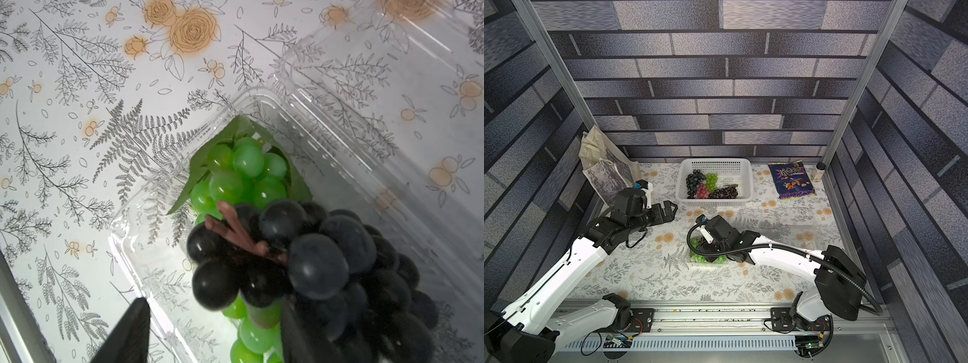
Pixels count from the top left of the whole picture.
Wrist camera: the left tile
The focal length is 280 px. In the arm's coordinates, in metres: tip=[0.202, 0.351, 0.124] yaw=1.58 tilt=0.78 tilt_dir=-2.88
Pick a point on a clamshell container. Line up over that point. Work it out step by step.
Clamshell container: at (328, 140)
Spot straight below the gripper: (220, 304)
Offset right in the picture ≈ 0.061 m
Offset up in the picture ≈ 0.086 m
Picture right, in the arm's axes = (cos(yaw), sin(yaw)) = (cos(1.58), sin(1.58)) = (-0.009, 1.000)
Picture up, in the arm's axes = (-sin(yaw), cos(yaw)) = (-1.000, -0.009)
Move = offset right × picture right + offset up × picture up = 0.061 × (-0.009, 1.000) + 0.086 × (-1.000, -0.009) = (-0.087, 0.060) m
Target = tip + move = (0.202, 0.351) + (-0.087, 0.060) = (0.115, 0.411) m
Length of the move = √((-0.087)² + 0.060²) = 0.106 m
Lined up to begin with (within 0.02 m)? 0.106 ≥ 0.02, so no
